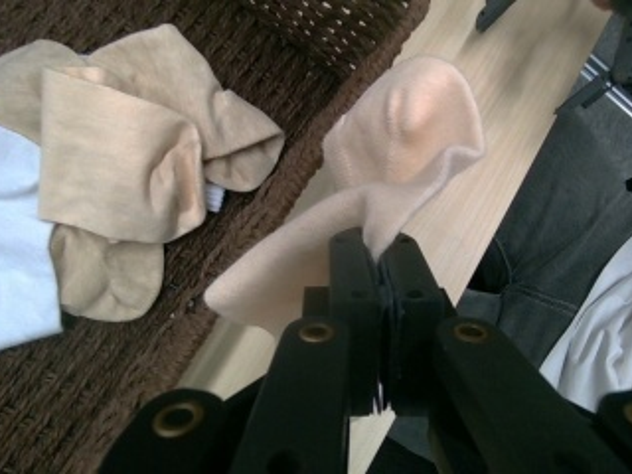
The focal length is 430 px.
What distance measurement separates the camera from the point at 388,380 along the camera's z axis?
0.275 ft

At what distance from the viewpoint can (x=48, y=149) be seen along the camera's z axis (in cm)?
23.1

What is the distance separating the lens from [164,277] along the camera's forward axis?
273mm

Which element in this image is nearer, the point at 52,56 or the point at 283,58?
the point at 52,56

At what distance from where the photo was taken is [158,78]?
25.9 cm

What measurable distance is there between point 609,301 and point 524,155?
174mm

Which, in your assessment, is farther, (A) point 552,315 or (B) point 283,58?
(A) point 552,315

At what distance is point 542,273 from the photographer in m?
0.45

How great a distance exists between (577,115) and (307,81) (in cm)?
33.7

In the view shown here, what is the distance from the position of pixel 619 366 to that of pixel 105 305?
1.343ft

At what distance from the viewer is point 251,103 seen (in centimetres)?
29.8

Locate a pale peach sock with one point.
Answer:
(403,149)

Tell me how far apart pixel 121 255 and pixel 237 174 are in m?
0.09

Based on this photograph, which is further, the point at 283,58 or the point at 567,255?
the point at 567,255

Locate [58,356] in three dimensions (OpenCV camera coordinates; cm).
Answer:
(-15.0, 7.0, 25.3)

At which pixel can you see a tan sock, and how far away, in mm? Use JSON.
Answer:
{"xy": [121, 162], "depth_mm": 232}

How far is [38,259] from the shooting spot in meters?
0.24

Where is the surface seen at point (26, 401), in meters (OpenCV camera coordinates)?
(-0.164, 0.094, 0.246)

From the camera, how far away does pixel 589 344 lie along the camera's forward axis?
0.39 m
